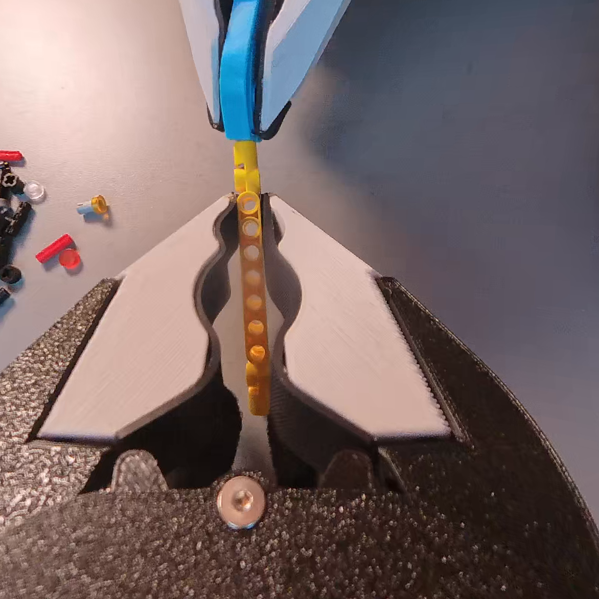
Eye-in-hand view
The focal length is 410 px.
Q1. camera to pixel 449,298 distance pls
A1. 174 mm

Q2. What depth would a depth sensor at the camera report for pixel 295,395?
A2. 74 mm

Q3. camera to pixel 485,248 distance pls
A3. 180 mm

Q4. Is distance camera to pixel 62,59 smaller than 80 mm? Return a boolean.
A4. false

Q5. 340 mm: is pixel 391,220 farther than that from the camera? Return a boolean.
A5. false

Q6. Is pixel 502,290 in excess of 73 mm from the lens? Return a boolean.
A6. true

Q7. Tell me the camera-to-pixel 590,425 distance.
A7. 167 mm

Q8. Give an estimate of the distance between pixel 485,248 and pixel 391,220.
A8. 39 mm

